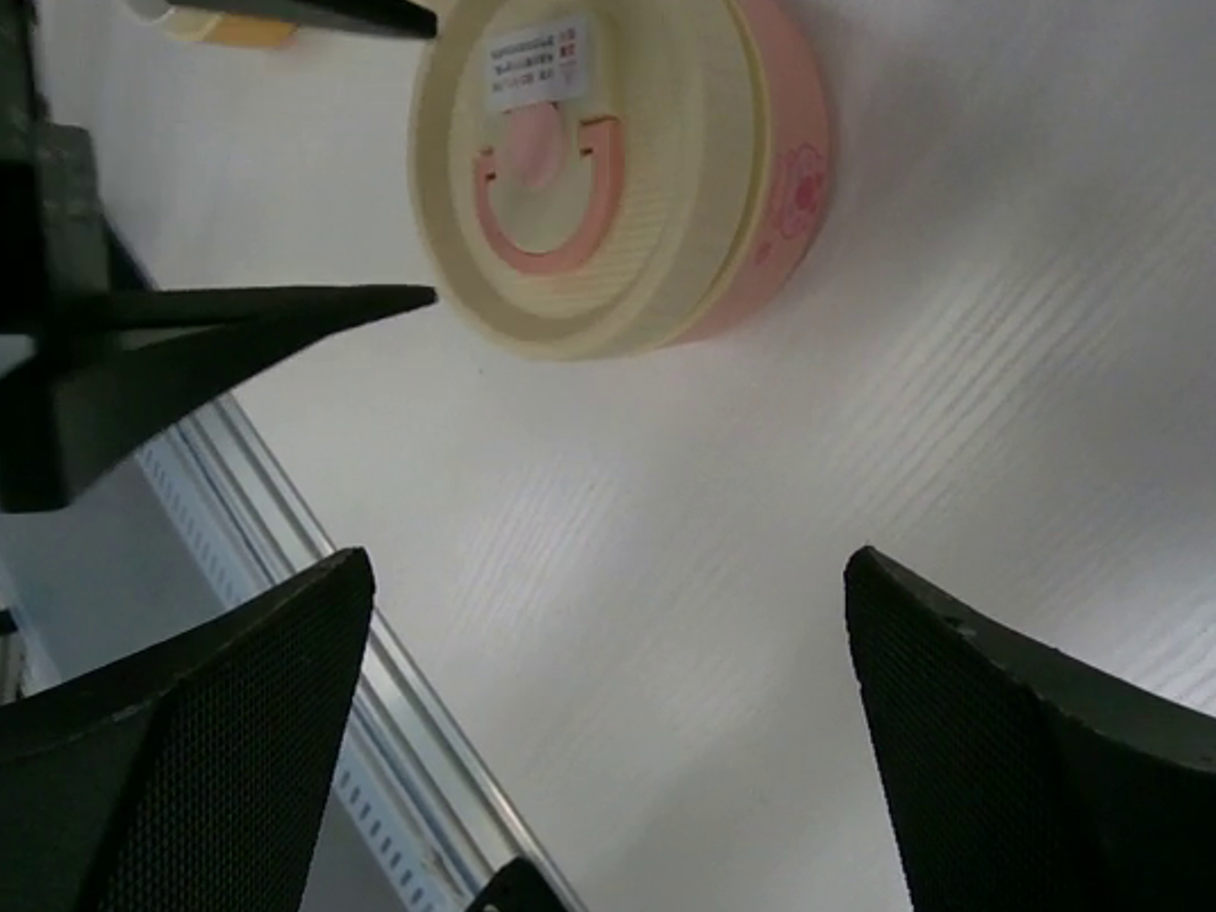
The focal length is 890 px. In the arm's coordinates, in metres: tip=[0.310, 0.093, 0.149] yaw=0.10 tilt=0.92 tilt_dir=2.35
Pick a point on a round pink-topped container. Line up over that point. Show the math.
Round pink-topped container: pixel (621, 155)
Where the gripper would land: (913, 445)
Error right in the image ≈ -0.057 m
Error up in the image ≈ 0.077 m
Image right, in the arm's axes = (cos(yaw), sin(yaw)) = (cos(0.10), sin(0.10)) = (0.995, 0.100)
Image up, in the arm's axes = (-sin(yaw), cos(yaw)) = (-0.100, 0.995)
Move = error right × image right + error up × image up = -0.057 × (0.995, 0.100) + 0.077 × (-0.100, 0.995) = (-0.064, 0.071) m
New position = tip + move = (0.310, 0.093) + (-0.064, 0.071) = (0.246, 0.164) m
Length of the move = √((-0.064)² + 0.071²) = 0.096 m
Lined up already (within 0.02 m)? 0.096 ≥ 0.02, so no
